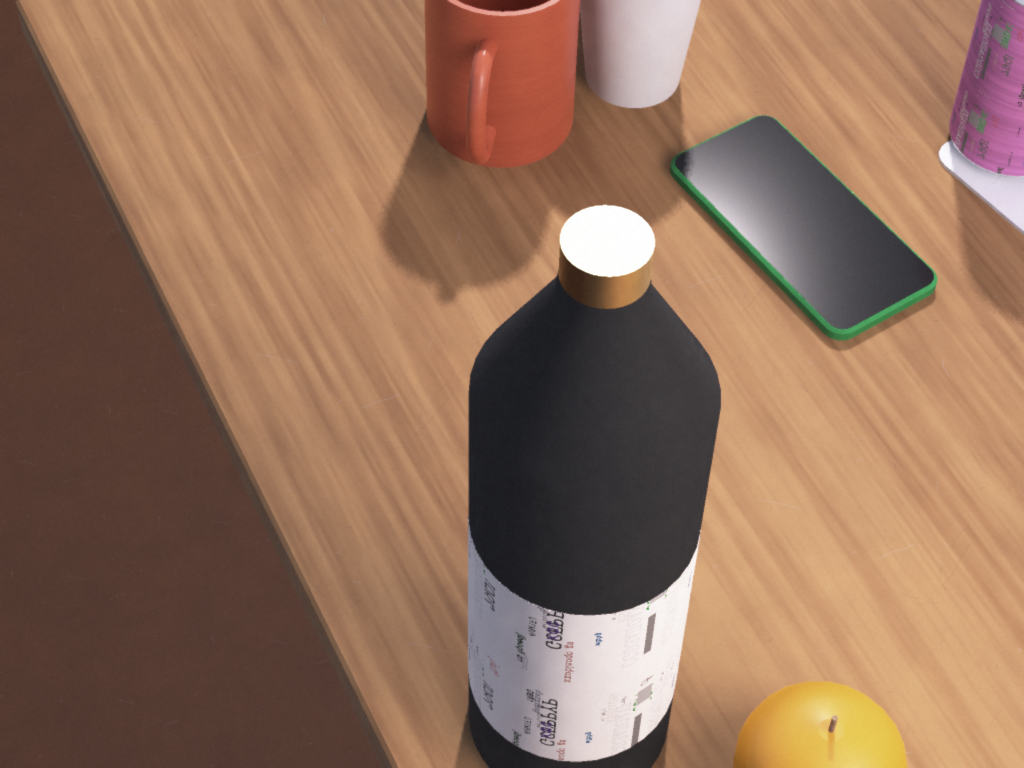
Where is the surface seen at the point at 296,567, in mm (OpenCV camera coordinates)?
(-99, 85, 931)

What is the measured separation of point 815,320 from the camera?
102.0cm

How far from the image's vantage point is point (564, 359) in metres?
0.659

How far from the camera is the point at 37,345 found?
7.232 feet

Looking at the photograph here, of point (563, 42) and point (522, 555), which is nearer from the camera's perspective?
point (522, 555)

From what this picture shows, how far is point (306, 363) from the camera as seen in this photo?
100.3 cm

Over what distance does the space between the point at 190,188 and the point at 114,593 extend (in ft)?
3.331

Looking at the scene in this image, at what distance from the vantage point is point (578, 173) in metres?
1.086

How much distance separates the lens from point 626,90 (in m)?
1.105

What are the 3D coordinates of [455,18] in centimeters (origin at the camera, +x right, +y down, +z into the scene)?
(-2.8, -18.3, 101.3)

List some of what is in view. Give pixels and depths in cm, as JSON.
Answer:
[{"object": "mug", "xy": [500, 77], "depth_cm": 103.5}, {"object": "bottle", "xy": [585, 508], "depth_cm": 68.2}]

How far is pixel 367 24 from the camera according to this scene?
45.45 inches

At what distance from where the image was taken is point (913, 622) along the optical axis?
0.918 meters

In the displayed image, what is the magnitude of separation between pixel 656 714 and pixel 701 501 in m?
0.141

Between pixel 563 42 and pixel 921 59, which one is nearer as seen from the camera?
pixel 563 42

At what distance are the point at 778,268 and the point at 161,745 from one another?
107.2cm

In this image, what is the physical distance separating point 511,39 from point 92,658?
3.698 feet

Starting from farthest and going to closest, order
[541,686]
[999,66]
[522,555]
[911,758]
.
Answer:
[999,66] > [911,758] > [541,686] > [522,555]
